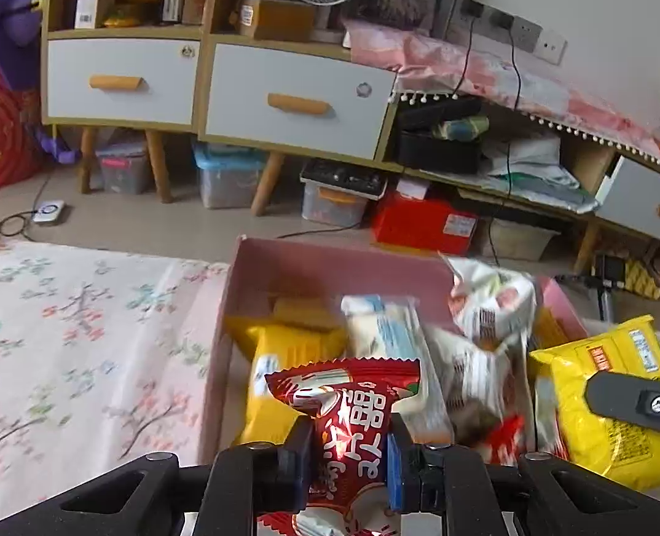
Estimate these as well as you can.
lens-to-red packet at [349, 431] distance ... 13 centimetres
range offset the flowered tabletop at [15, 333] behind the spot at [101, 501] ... 18 centimetres
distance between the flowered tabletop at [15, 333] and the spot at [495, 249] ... 107 centimetres
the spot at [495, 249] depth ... 111 centimetres
